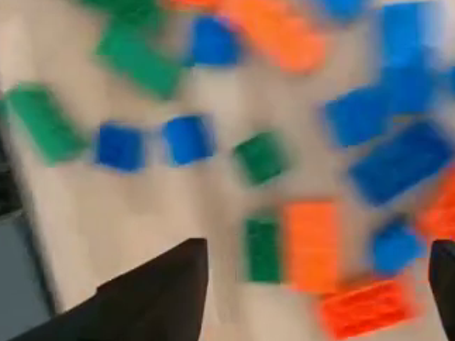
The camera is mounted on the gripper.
1. Going to the block at [407, 159] after the green studded plastic brick at [31, 102], would the gripper head right or left?
right
2. Suppose a fan blew on the block at [407, 159] from the side that faces away from the centre of the picture. Which way would it get pushed, right or left?
left
3. Imagine wiping the image blank with a sideways stroke beginning at the right border. Does the green studded plastic brick at [31, 102] vanish ahead of the centre point?
no
